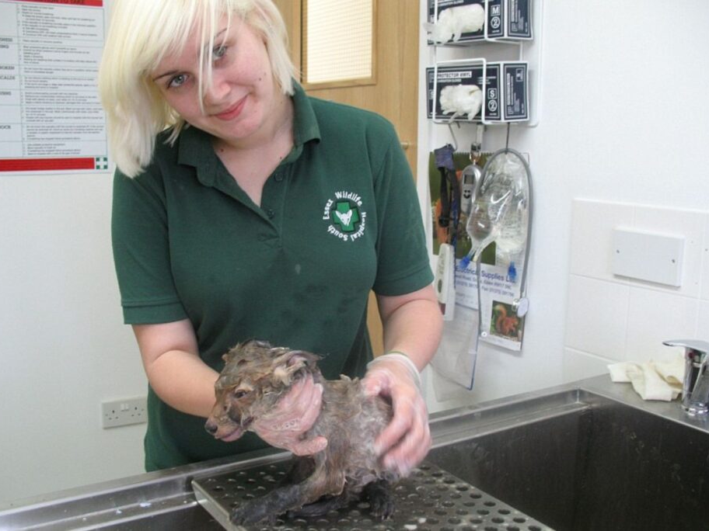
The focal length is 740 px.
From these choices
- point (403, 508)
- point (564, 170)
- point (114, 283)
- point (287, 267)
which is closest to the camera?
point (403, 508)

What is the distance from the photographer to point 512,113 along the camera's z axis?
5.49ft

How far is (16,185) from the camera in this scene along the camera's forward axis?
7.25 feet

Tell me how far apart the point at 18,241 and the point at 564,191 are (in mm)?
1597

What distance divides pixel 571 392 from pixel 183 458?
28.1 inches

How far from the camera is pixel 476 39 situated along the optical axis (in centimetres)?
171

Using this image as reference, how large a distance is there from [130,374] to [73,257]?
1.42 ft

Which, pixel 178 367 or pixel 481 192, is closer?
pixel 178 367

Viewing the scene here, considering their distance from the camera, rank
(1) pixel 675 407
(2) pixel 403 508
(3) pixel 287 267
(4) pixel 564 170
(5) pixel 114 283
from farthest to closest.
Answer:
(5) pixel 114 283, (4) pixel 564 170, (1) pixel 675 407, (3) pixel 287 267, (2) pixel 403 508

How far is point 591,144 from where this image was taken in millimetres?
1596

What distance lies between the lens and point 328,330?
1181 millimetres

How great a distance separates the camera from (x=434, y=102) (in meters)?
1.85

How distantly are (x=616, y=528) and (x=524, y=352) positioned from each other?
52 centimetres

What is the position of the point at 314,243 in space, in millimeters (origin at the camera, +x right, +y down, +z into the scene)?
(-61, -34, 1130)

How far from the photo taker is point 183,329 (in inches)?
44.8

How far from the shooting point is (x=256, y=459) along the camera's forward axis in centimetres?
104

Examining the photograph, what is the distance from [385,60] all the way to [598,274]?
997mm

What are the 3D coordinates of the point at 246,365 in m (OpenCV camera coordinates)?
(-0.12, 0.11, 0.83)

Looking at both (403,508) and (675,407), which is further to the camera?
(675,407)

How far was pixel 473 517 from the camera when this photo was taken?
880 millimetres

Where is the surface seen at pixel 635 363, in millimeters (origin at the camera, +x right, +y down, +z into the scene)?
(553, 194, 1473)

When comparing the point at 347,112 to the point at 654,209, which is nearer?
the point at 347,112

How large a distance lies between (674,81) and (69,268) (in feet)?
5.85
